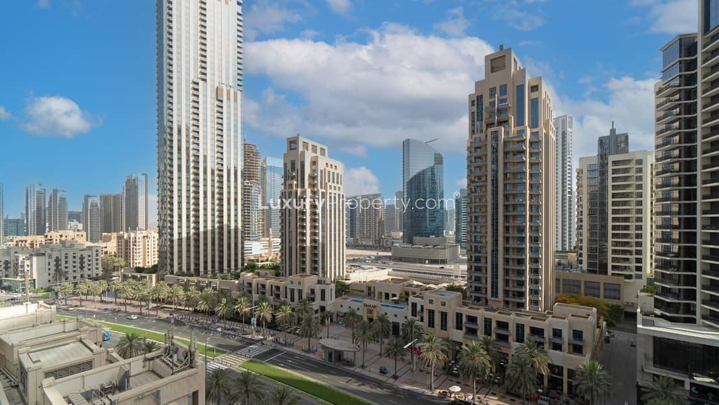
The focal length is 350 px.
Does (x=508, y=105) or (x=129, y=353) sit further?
(x=508, y=105)

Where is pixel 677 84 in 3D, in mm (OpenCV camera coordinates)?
(50395, -18758, 55156)

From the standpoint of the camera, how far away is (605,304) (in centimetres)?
7750

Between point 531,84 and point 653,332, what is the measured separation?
47.2 metres

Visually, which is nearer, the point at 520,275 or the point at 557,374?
the point at 557,374

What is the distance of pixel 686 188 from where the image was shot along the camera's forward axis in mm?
53031

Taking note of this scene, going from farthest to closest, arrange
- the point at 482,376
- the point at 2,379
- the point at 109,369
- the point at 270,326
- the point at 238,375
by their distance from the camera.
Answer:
the point at 270,326 > the point at 238,375 > the point at 482,376 > the point at 2,379 > the point at 109,369

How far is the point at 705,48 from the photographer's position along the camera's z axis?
5034 centimetres

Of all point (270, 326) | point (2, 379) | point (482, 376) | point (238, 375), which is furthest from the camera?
point (270, 326)

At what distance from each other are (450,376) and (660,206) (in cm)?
4369

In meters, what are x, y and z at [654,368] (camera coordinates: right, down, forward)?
(37.44, 21.01, 44.16)

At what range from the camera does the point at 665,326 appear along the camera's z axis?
4628 centimetres

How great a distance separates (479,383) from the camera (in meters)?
51.2

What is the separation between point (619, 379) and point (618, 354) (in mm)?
11758

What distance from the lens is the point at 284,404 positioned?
35.4 metres

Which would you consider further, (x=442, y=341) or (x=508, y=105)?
(x=508, y=105)

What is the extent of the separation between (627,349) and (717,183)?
3483 cm

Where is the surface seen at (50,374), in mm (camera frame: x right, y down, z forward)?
(-21388, 11898, 24125)

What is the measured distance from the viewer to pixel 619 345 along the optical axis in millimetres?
66938

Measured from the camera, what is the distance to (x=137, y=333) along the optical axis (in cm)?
7450

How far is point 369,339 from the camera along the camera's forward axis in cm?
5772

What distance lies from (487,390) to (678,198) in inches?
1636

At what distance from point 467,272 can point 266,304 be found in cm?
4285
